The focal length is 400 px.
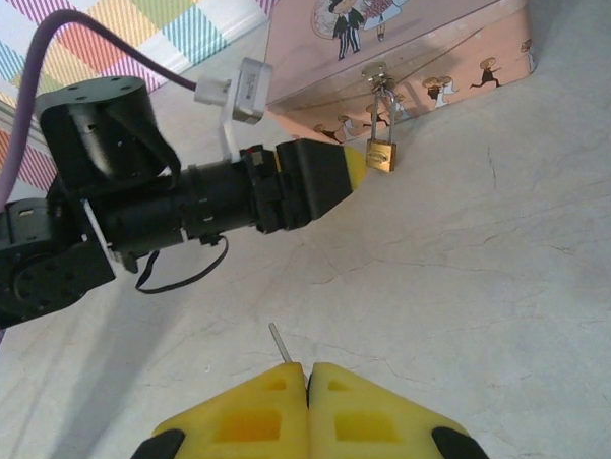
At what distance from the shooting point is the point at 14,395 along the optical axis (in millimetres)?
583

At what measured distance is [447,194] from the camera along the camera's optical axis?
0.344m

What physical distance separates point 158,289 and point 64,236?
26.3 cm

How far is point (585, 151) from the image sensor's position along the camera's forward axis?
299 mm

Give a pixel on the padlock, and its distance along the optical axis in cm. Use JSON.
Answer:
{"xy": [381, 156], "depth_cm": 37.7}

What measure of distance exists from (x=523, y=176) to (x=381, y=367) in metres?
0.187

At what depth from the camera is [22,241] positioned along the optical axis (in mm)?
233

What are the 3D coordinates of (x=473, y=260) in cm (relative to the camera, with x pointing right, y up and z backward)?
(12.9, -2.4, -30.8)

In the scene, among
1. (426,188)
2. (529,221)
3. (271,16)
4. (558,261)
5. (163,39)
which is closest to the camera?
(558,261)

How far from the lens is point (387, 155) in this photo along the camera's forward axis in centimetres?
37.3

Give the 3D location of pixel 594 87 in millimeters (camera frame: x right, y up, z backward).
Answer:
(227, 112, -316)

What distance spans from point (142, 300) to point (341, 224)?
29.0 cm

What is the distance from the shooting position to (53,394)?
53.1 centimetres

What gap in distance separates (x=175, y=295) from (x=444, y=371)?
0.325 metres

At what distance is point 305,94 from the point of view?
376mm

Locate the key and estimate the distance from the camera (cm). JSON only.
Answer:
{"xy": [281, 344], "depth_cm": 36.3}

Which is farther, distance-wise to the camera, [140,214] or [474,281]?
[474,281]

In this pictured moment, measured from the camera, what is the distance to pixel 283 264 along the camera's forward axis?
411mm

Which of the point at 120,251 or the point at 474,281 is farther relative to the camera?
the point at 474,281
